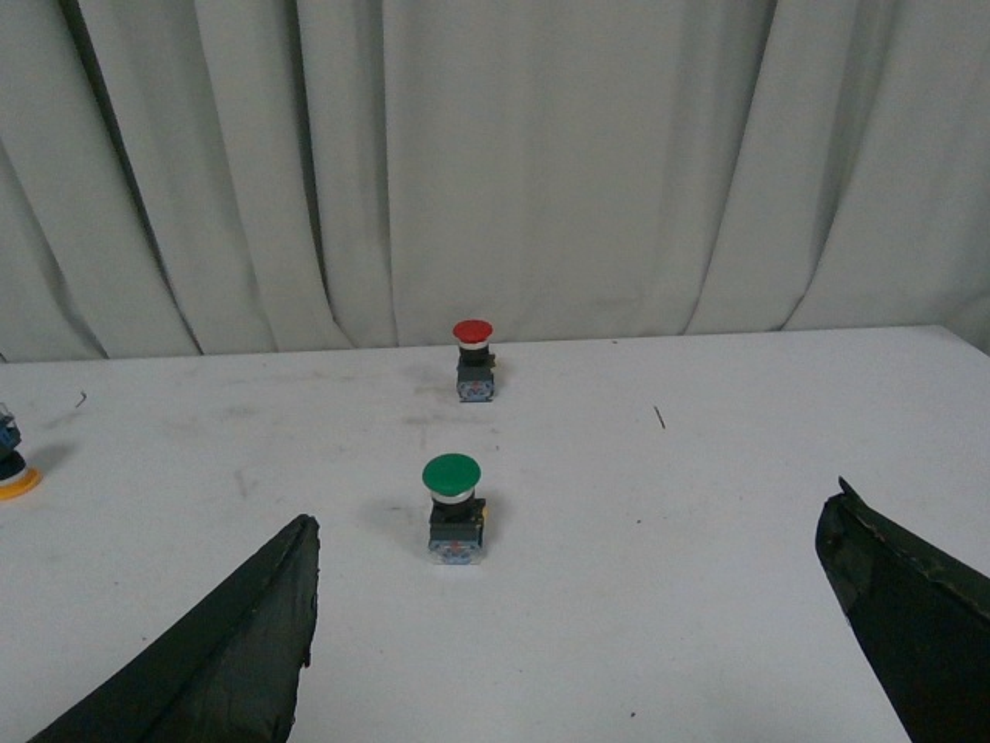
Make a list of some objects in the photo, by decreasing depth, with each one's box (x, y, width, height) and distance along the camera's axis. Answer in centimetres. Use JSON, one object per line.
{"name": "red push button", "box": [453, 319, 40, 26], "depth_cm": 58.1}
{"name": "green push button", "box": [422, 454, 59, 44], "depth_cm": 40.1}

